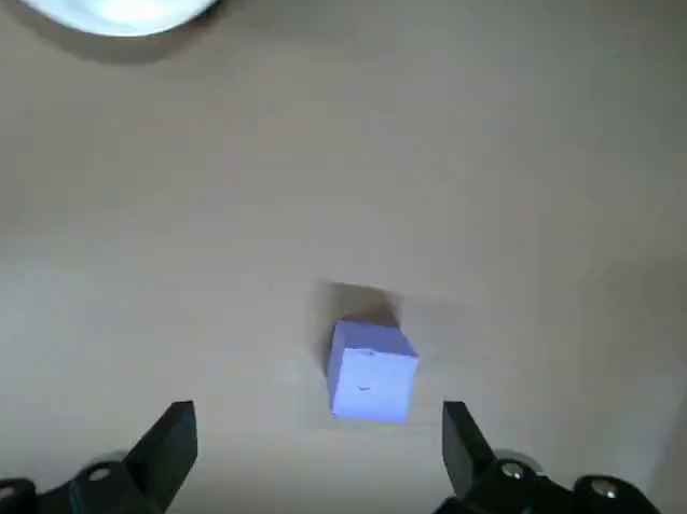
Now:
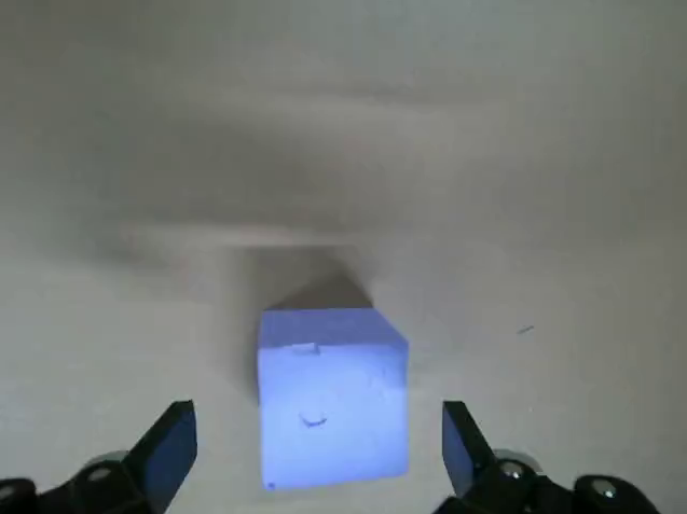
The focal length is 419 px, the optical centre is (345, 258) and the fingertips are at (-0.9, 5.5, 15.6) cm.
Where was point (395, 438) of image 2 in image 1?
[407, 403]
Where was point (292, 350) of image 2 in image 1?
[360, 351]
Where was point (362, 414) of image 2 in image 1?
[391, 389]
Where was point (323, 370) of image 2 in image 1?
[375, 364]
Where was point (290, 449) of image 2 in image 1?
[352, 399]
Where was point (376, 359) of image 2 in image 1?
[400, 362]
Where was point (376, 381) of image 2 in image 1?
[401, 375]
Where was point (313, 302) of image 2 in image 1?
[366, 319]
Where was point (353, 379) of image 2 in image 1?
[389, 371]
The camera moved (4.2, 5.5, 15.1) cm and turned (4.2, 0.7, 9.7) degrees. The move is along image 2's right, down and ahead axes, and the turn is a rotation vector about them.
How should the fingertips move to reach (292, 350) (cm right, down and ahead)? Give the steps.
Match in image 1: (360, 351)
Lens distortion: small
Without the rotation = (360, 351) rotated by (-4.2, -0.7, -9.7) degrees = (373, 380)
Shift in x = 373 − 292 = 81 px
Pixels from centre = 373 − 345 = 28 px
Depth = (focal length × move right − pixels from centre × move ahead) ÷ shift = (419 × 4.2 − 28 × 15.1) ÷ 81 = (1759.8 − 422.8) ÷ 81 = 1337 ÷ 81 = 16.5 cm
Right of the camera = (x − centre x) × depth ÷ focal length = (292 − 345) × 16.5 ÷ 419 = -2.1 cm
Down from the camera = (y − centre y) × depth ÷ focal length = (350 − 258) × 16.5 ÷ 419 = 3.6 cm
From the fingertips = (right, down, depth) − fingertips = (-2.1, 3.6, 16.5) − (-0.9, 5.5, 15.6) = (-1.2, -1.9, 0.9) cm
Between the fingers? maybe
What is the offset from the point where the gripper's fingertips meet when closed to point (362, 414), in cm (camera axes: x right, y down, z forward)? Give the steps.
Match in image 1: (391, 389)
Lens distortion: small
Without the rotation = (391, 389) rotated by (-4.2, -0.7, -9.7) degrees = (411, 414)
Shift in x = 411 − 362 = 49 px
Pixels from centre = 411 − 345 = 66 px
Depth = (focal length × move right − pixels from centre × move ahead) ÷ shift = (419 × 4.2 − 66 × 15.1) ÷ 49 = (1759.8 − 996.6) ÷ 49 = 763.2 ÷ 49 = 15.6 cm
Right of the camera = (x − centre x) × depth ÷ focal length = (362 − 345) × 15.6 ÷ 419 = 0.6 cm
Down from the camera = (y − centre y) × depth ÷ focal length = (414 − 258) × 15.6 ÷ 419 = 5.8 cm
From the fingertips = (right, down, depth) − fingertips = (0.6, 5.8, 15.6) − (-0.9, 5.5, 15.6) = (1.5, 0.3, 0.0) cm
Between the fingers? yes
